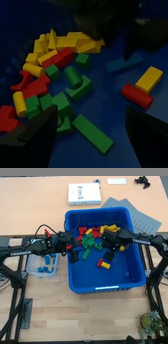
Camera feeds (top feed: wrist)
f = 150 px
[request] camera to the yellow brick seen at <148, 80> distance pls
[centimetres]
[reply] 32.8 centimetres.
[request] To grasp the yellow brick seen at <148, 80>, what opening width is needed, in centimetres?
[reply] 3.4 centimetres.
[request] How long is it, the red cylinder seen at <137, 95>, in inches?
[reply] 2.6 inches.
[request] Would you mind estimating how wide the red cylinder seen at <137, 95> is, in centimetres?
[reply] 3.1 centimetres.
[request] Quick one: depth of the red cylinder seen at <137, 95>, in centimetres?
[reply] 32.0 centimetres.
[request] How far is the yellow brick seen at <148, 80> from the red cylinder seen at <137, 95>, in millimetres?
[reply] 45 millimetres.
